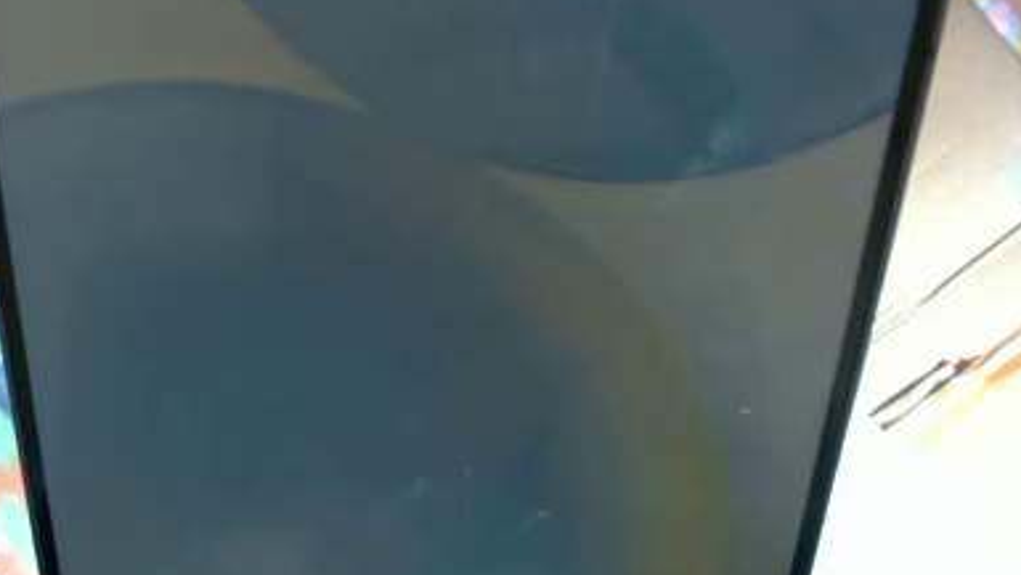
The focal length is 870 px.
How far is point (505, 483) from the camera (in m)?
0.085
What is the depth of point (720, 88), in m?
0.070
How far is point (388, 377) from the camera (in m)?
0.082
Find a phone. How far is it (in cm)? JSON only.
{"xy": [438, 149], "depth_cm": 7.4}
